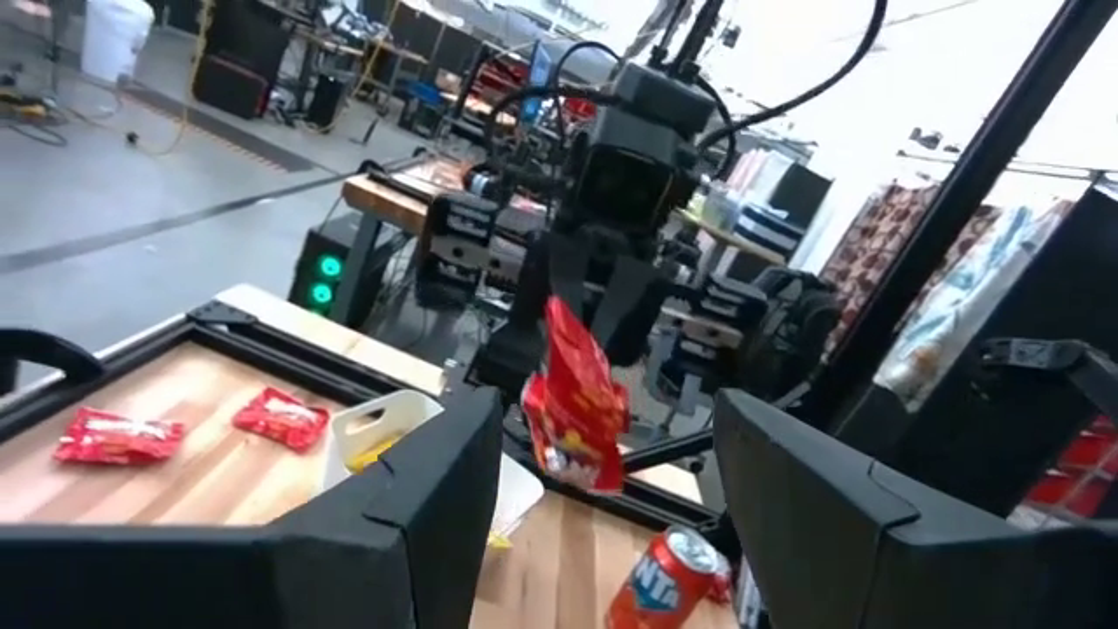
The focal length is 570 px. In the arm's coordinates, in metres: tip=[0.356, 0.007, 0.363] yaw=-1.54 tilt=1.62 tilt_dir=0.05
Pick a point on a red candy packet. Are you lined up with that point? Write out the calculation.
Red candy packet: at (572, 399)
Going straight down, the gripper lands: below the image
Gap right in the image ≈ 0.005 m
Gap up in the image ≈ 0.074 m
Image right, in the arm's axes = (cos(yaw), sin(yaw)) = (cos(-1.54), sin(-1.54)) = (0.031, -1.000)
Image up, in the arm's axes = (-sin(yaw), cos(yaw)) = (1.000, 0.031)
Move = gap right · image right + gap up · image up = 0.005 · (0.031, -1.000) + 0.074 · (1.000, 0.031) = (0.074, -0.003) m
Goal = tip + move = (0.356, 0.007) + (0.074, -0.003) = (0.430, 0.004) m
Distance to move = √(0.074² + (-0.003)²) = 0.074 m
Lined up (within 0.02 m)? 0.074 ≥ 0.02, so no
